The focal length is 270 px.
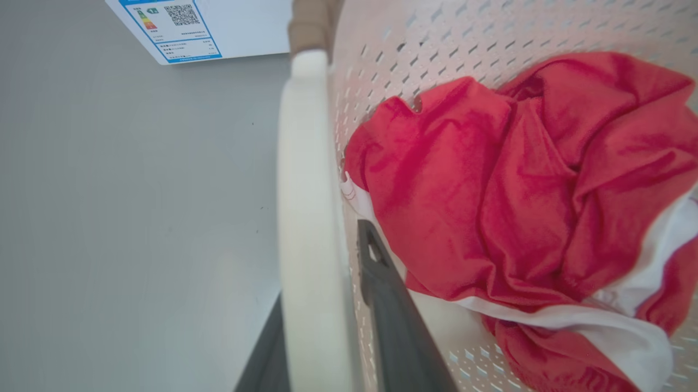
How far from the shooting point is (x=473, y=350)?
0.172 metres

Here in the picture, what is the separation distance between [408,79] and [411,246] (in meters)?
0.106

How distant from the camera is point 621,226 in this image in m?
0.132

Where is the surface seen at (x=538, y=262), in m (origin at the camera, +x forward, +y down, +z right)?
(0.158, 0.045, 0.114)

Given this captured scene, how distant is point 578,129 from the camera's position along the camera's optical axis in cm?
15.0

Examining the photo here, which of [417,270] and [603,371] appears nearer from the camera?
[603,371]

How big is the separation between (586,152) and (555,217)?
0.134ft

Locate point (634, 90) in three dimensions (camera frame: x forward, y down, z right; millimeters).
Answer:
(145, -56, 164)

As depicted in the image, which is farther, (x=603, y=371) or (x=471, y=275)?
(x=471, y=275)

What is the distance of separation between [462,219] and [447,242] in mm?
18

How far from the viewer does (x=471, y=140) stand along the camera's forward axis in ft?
0.570

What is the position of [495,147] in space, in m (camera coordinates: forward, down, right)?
(0.173, -0.026, 0.096)

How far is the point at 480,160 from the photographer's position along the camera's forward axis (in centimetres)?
17.4

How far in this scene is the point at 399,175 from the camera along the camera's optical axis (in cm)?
17.9

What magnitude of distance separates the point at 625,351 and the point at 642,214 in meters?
0.065

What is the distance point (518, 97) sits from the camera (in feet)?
0.575

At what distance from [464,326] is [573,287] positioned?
69 millimetres

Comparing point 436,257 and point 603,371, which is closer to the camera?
point 603,371

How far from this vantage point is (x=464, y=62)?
15.8 cm

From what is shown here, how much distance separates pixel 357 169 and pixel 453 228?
73 mm

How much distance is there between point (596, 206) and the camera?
0.471 ft
